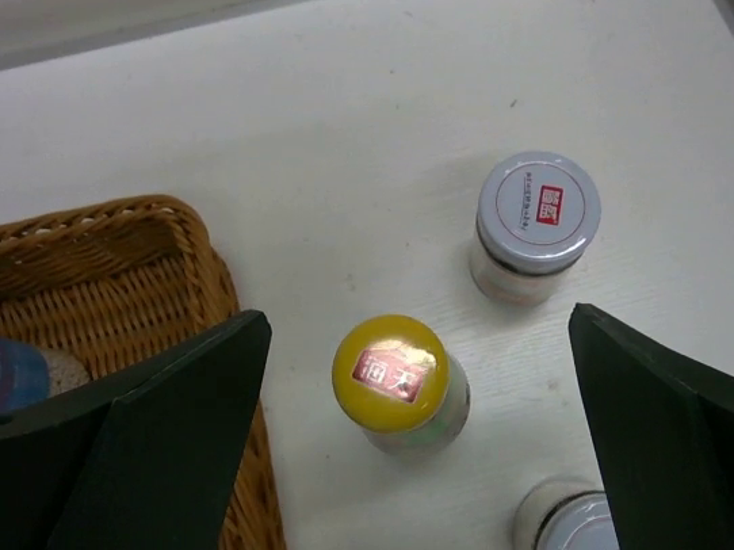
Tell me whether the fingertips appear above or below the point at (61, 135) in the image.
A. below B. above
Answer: A. below
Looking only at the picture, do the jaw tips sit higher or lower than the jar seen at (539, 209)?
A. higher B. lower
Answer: B. lower
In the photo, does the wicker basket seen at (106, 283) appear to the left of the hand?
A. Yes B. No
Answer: A. Yes
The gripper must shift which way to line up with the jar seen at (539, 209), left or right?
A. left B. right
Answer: B. right
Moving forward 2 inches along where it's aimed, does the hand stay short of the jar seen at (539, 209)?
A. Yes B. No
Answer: A. Yes
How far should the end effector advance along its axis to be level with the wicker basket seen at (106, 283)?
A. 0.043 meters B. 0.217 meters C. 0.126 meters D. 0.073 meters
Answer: C. 0.126 meters
